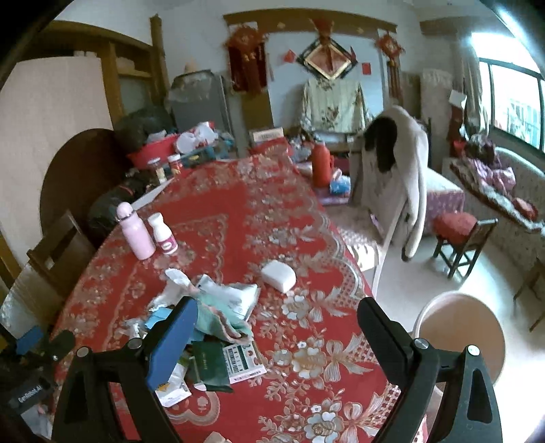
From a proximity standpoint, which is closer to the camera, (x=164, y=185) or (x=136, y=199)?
(x=164, y=185)

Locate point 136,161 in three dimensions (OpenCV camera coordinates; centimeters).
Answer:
(-98.3, -58.1, 119.1)

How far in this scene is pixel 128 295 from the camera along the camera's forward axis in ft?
1.338

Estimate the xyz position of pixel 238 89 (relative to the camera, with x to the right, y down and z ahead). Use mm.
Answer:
(-450, -1959, 2138)

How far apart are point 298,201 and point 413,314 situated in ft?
3.339

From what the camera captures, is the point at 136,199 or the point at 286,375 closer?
the point at 286,375

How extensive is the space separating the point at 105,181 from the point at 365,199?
5.611 feet

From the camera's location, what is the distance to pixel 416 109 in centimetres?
231.0

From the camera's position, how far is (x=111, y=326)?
33.4 centimetres

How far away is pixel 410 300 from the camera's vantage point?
109.2 cm

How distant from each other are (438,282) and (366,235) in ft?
2.707

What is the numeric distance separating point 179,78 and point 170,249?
206.5cm

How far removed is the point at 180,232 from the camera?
59.7cm

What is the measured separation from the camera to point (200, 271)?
17.54 inches

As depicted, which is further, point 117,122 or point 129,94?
point 129,94

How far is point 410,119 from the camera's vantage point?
0.564 metres

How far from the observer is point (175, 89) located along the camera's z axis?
145.0 cm
